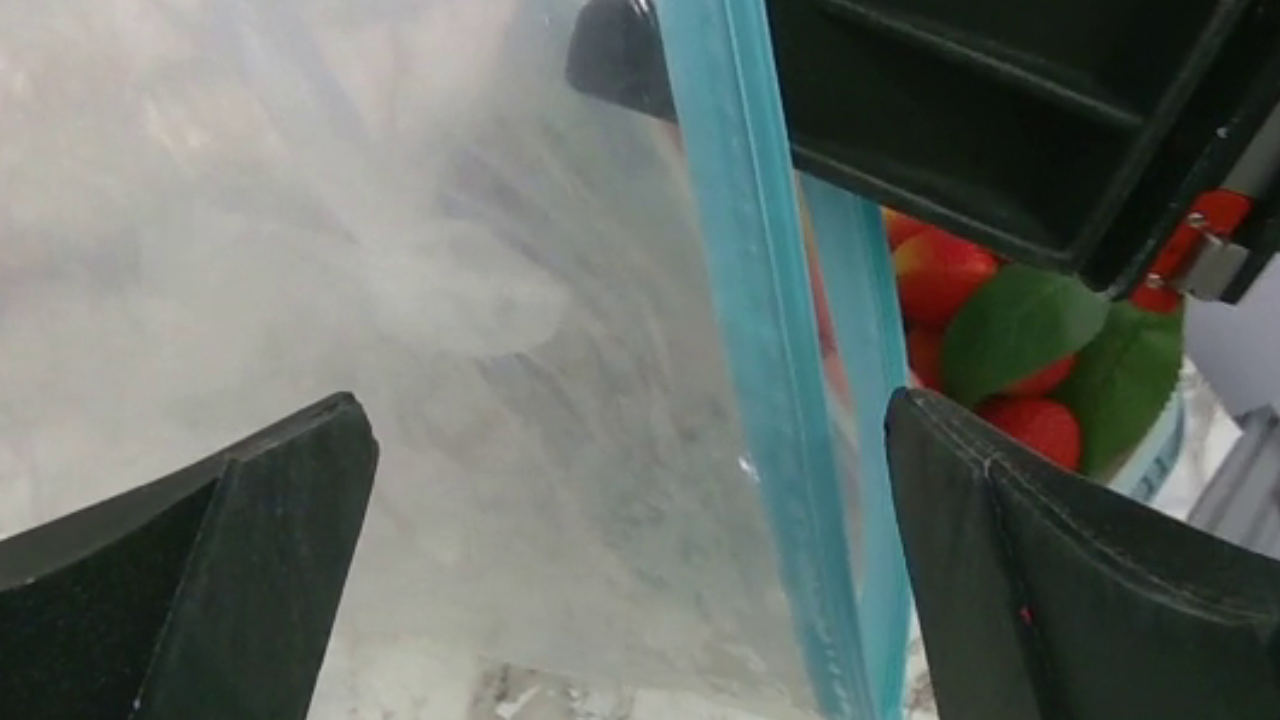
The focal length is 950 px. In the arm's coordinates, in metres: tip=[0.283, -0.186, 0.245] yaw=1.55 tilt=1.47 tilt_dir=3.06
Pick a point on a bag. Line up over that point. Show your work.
Bag: at (247, 151)
Where the gripper would land: (296, 680)
Offset right in the picture ≈ -0.062 m
Offset up in the picture ≈ 0.202 m
Picture right, in the arm's axes = (cos(yaw), sin(yaw)) = (cos(1.55), sin(1.55)) = (0.021, 1.000)
Picture up, in the arm's axes = (-sin(yaw), cos(yaw)) = (-1.000, 0.021)
Move = offset right × picture right + offset up × picture up = -0.062 × (0.021, 1.000) + 0.202 × (-1.000, 0.021) = (-0.203, -0.058) m
New position = tip + move = (0.283, -0.186) + (-0.203, -0.058) = (0.080, -0.244) m
Length of the move = √((-0.203)² + (-0.058)²) = 0.211 m
Lined up already (within 0.02 m)? 0.211 ≥ 0.02, so no
